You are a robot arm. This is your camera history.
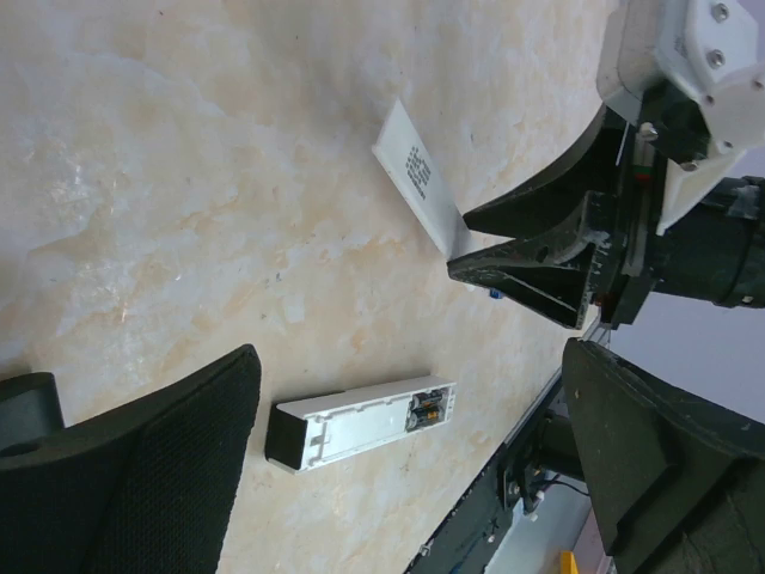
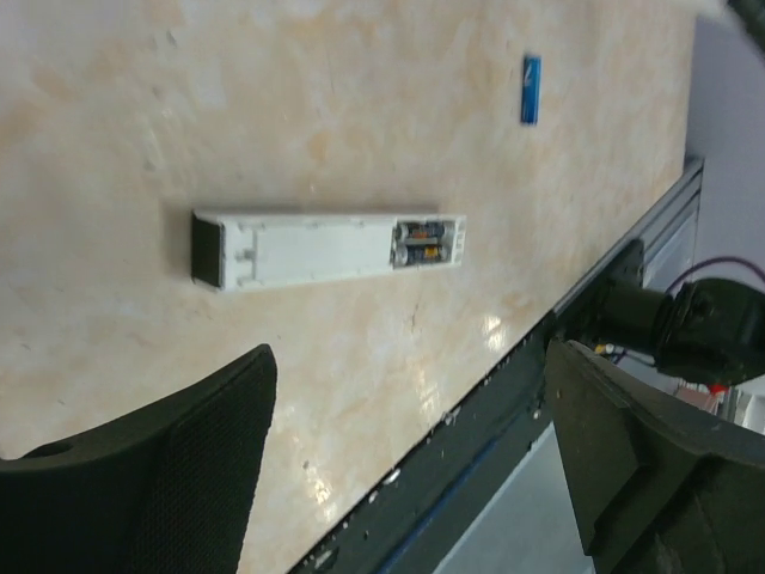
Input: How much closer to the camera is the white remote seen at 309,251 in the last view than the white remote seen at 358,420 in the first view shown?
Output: 0.052 metres
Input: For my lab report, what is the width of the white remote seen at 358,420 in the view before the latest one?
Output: About 0.033 metres
